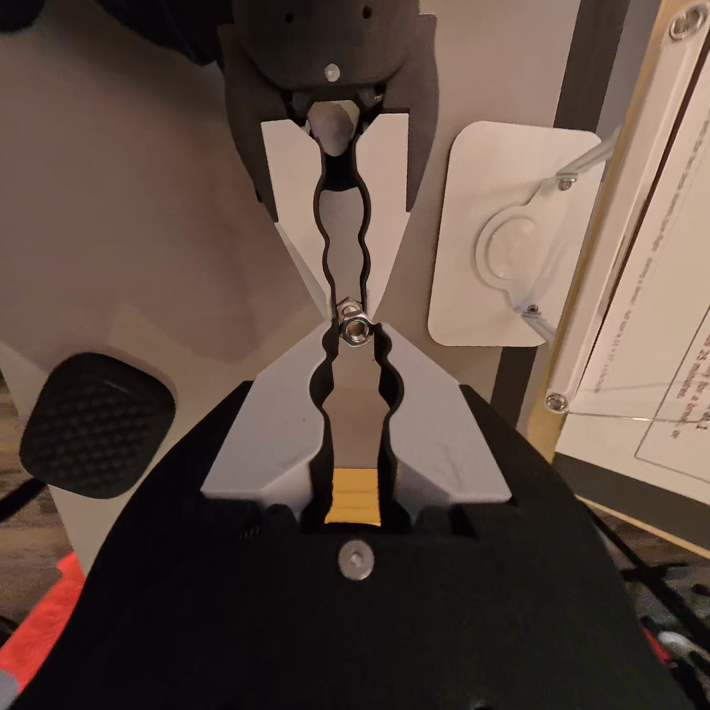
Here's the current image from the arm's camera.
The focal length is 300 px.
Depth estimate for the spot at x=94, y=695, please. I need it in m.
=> 0.037 meters.
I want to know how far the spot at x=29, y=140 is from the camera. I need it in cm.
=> 25.8 centimeters.
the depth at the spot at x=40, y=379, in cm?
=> 32.9 centimeters.
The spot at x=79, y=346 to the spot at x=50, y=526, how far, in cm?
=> 151.7 centimeters.
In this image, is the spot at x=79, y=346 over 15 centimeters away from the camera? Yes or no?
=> Yes.
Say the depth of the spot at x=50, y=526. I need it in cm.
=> 123.9 centimeters.
